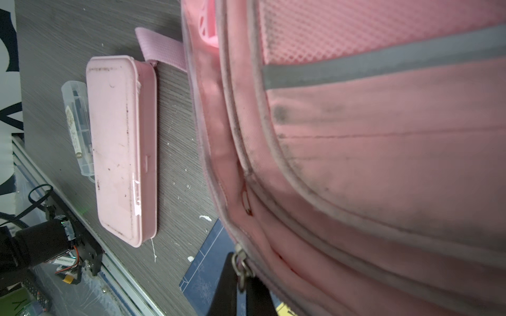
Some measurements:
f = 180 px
Estimate the distance that separates the label located at column 71, row 122 and the pink pencil case located at column 120, row 78. Roughly is fine. Answer: 16 cm
The pink pencil case, length end to end? Roughly is fine. Answer: 20 cm
What depth would a depth sensor at the camera report for the pink pencil case? Roughly is fine. Answer: 18 cm
I want the one farther from the camera, the pink strap or the label located at column 71, row 122. Answer: The label
